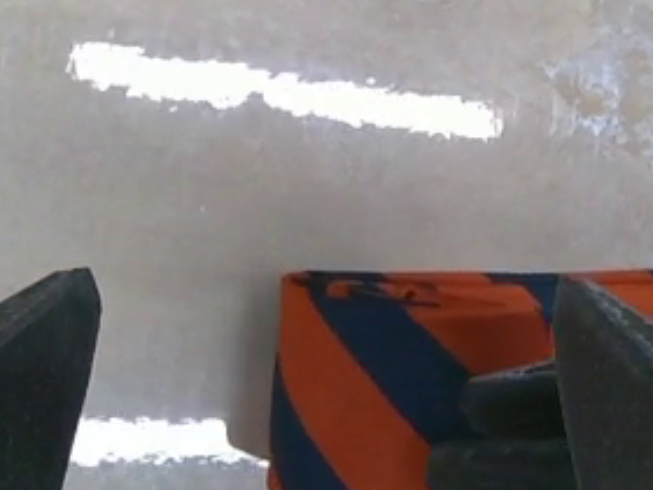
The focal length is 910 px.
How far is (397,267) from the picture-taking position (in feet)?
0.920

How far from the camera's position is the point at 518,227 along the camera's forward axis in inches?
11.57

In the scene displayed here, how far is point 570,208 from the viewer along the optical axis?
300mm

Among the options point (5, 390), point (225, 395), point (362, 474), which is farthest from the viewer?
point (225, 395)

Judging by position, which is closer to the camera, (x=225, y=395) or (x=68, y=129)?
(x=68, y=129)

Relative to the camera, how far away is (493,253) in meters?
0.291

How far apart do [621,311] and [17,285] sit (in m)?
0.173

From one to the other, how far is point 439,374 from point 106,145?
0.109 m

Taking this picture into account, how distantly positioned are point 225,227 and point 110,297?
36 millimetres

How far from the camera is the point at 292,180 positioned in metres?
0.267

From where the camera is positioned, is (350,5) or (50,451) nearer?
(50,451)

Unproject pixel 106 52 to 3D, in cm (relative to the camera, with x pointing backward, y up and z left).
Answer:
(-24.7, 5.3, 6.0)

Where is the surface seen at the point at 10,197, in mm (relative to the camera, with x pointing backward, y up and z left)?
(-242, 13, 83)

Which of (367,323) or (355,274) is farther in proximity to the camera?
(355,274)

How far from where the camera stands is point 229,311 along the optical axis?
264 mm

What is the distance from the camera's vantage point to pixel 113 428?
10.07 inches

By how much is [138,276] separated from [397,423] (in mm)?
84

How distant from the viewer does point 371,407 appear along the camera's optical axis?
0.729 feet

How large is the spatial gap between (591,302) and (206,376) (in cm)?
15.6

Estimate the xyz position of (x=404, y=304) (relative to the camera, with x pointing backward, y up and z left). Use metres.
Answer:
(-0.227, -0.014, -0.019)

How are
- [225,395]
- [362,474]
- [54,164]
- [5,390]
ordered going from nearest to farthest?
[5,390] < [362,474] < [54,164] < [225,395]

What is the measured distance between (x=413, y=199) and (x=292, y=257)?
0.139 feet

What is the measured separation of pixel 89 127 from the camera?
247 mm
